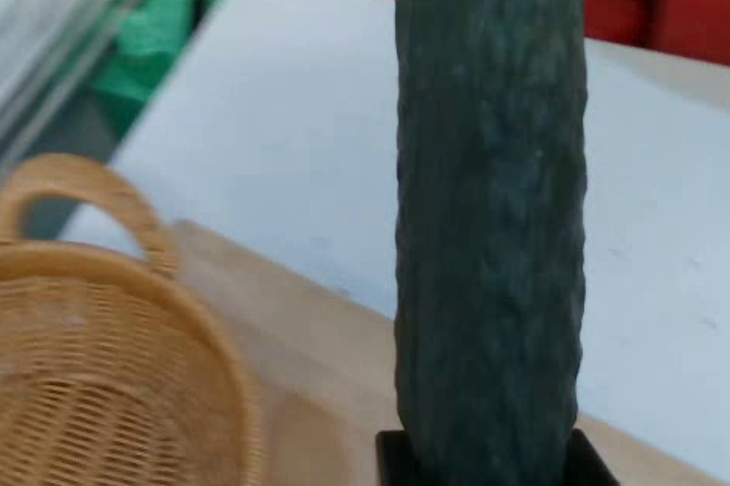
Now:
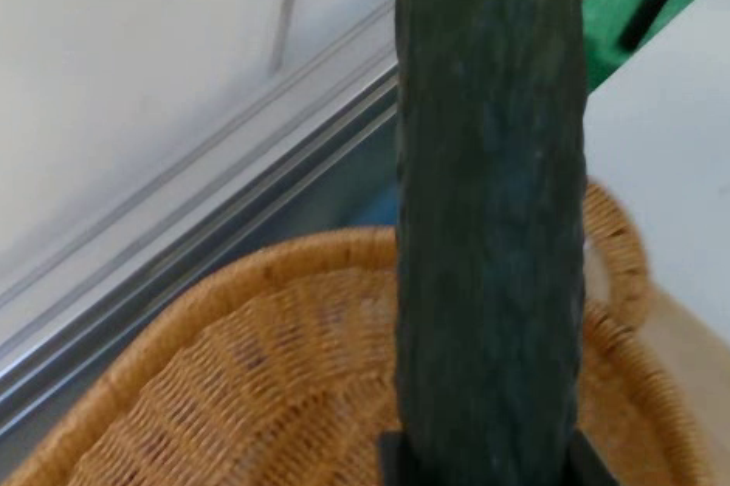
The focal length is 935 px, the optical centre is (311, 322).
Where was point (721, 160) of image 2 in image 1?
[268, 123]
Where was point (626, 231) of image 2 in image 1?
[128, 193]
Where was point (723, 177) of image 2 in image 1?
[272, 137]
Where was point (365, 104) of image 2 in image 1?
out of view
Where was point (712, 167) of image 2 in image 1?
[262, 132]
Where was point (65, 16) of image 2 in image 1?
out of view
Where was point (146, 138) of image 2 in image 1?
out of view
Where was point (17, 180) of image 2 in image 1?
out of view
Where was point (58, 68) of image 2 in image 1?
out of view
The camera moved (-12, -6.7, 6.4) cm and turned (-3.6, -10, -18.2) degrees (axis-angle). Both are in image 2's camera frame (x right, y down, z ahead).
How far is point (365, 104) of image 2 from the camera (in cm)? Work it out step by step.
In image 1: out of view, so can't triangulate
Depth by eye ≈ 69.6 cm
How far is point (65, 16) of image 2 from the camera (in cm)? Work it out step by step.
In image 1: out of view, so can't triangulate
Depth by eye ≈ 53.3 cm
